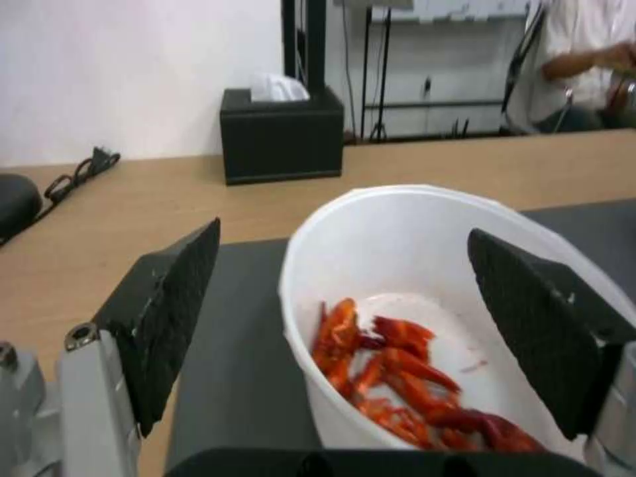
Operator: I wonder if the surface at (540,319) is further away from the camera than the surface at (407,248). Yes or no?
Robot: No.
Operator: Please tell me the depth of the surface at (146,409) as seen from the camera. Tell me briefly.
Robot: That's 8.1 centimetres.
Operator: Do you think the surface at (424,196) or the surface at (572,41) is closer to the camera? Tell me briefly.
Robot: The surface at (424,196) is in front.
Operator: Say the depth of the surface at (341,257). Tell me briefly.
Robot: Looks like 31.0 centimetres.
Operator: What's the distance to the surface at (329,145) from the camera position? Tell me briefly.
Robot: It's roughly 55.6 centimetres from the lens.
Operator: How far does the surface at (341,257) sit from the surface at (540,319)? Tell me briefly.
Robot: roughly 22.3 centimetres
